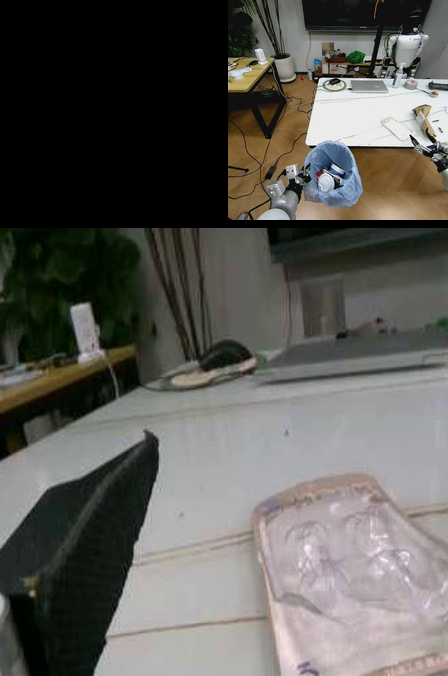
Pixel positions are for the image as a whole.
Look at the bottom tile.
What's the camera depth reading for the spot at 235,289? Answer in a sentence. Its depth is about 2.66 meters.
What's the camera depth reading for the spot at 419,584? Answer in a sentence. Its depth is about 0.24 meters.
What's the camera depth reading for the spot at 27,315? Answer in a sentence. Its depth is about 2.63 meters.
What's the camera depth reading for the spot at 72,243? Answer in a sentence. Its depth is about 2.49 meters.
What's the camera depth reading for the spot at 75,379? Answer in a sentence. Its depth is about 1.59 meters.
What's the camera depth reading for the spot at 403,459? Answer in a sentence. Its depth is about 0.37 meters.
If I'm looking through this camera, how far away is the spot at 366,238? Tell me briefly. Maybe 2.10 meters.
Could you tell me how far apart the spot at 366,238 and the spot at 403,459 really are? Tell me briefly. About 1.99 meters, straight-line.
